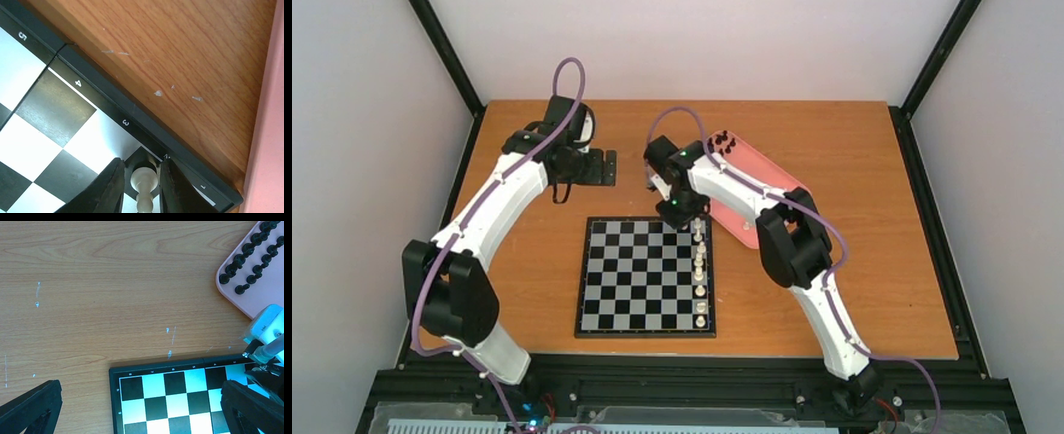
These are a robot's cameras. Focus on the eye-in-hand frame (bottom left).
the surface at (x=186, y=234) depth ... 295 millimetres
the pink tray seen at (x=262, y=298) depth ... 291 millimetres
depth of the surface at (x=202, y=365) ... 258 millimetres
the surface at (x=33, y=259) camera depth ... 270 millimetres
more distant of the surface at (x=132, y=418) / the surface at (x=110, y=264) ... The surface at (x=110, y=264)
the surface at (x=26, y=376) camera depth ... 251 millimetres
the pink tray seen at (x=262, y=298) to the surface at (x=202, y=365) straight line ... 159 millimetres
